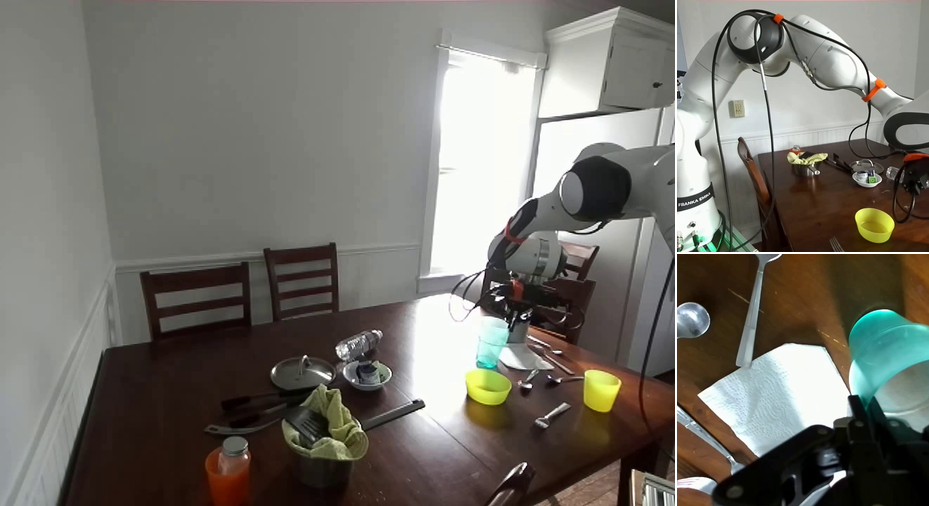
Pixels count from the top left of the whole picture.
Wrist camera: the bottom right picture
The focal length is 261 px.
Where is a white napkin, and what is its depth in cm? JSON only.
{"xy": [785, 393], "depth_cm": 30.3}
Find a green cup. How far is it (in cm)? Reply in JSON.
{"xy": [906, 342], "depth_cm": 16.2}
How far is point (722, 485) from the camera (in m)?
0.087
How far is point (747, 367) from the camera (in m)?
0.280
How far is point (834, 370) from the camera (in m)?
0.298
